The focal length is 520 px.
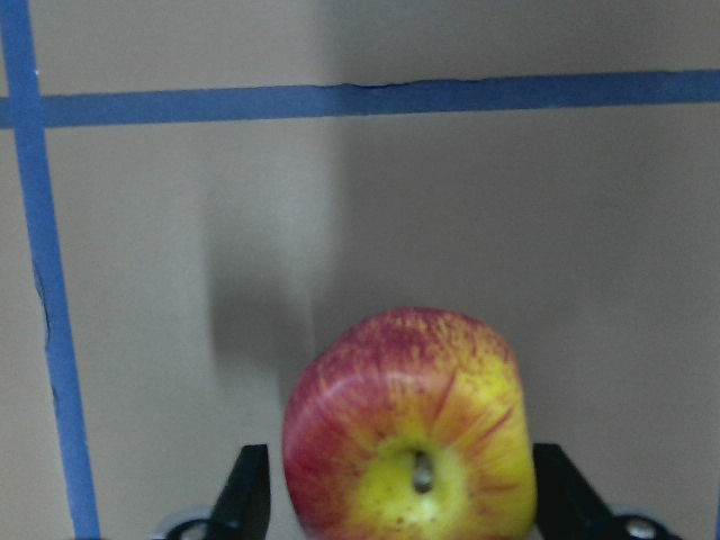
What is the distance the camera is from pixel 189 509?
0.620 ft

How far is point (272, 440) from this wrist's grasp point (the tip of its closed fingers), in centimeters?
5.0

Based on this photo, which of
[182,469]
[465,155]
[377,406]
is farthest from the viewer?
[182,469]

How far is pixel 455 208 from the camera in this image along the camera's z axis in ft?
0.554

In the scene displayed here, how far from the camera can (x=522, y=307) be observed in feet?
0.574

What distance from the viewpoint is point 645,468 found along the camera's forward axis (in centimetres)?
18.6

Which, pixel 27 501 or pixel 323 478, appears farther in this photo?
pixel 27 501

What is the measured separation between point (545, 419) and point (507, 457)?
64 mm

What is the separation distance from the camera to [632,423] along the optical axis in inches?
7.19

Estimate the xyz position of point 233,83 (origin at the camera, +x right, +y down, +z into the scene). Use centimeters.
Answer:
(-4.1, -5.8, 16.2)

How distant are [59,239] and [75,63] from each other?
0.183ft

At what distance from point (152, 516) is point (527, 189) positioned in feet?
0.577

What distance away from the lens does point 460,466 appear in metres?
0.126

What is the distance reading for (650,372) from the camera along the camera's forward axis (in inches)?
7.05

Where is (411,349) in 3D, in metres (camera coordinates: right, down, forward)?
(0.012, 0.020, 0.132)

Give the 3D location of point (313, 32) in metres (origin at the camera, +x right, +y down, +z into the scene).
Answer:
(-0.016, -0.072, 0.159)

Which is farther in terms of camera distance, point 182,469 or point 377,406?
point 182,469

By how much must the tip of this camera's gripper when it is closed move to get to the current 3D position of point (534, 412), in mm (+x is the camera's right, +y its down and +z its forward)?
(48, -8, 22)

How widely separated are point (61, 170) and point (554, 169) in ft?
0.518

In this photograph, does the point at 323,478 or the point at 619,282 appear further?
the point at 619,282

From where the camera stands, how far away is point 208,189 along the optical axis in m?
0.168

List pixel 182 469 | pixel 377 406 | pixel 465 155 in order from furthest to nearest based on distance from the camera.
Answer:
pixel 182 469
pixel 465 155
pixel 377 406

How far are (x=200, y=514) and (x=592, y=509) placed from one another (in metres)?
0.137

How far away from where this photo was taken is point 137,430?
18.3cm

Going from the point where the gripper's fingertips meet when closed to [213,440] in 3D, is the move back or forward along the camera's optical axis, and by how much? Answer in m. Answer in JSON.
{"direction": "forward", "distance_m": 0.024}

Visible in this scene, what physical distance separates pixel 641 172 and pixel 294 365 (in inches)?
5.13

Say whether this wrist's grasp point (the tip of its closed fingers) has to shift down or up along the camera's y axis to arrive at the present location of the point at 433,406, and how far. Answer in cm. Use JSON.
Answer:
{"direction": "up", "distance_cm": 2.6}
